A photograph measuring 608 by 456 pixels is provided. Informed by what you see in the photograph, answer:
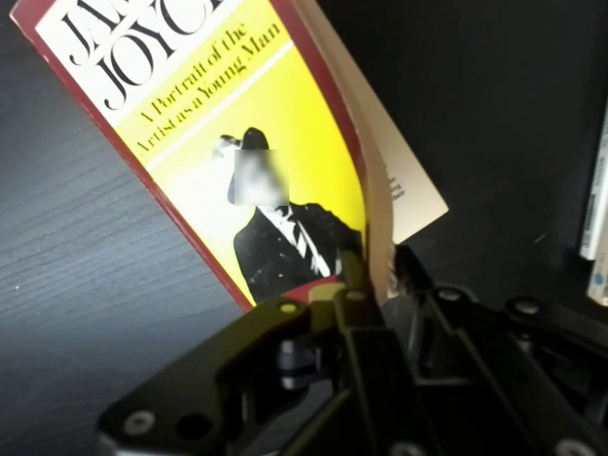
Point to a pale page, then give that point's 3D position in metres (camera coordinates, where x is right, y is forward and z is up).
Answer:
[411, 196], at (0.054, 0.237, 0.016)

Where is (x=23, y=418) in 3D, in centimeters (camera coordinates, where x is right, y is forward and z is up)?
(-17.3, 28.2, -11.8)

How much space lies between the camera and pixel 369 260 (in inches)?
5.99

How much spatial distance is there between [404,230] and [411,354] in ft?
0.37

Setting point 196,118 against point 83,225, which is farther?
point 83,225

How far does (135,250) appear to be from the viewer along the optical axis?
24.5 cm

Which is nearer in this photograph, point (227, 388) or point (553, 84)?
point (227, 388)

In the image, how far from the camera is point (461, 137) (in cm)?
22.9

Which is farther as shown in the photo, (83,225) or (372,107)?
(83,225)

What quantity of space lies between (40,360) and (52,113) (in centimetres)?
14.6

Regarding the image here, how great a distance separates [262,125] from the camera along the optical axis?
0.17 metres

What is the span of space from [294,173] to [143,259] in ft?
0.38

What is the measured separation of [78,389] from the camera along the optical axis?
27.5 centimetres

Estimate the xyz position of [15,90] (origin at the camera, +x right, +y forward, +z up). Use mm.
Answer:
(-135, 214, 64)

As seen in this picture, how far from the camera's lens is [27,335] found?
0.856 ft

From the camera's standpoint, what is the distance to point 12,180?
0.23 m

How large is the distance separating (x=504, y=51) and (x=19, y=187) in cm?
24.3

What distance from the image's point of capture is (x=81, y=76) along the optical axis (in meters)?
0.17
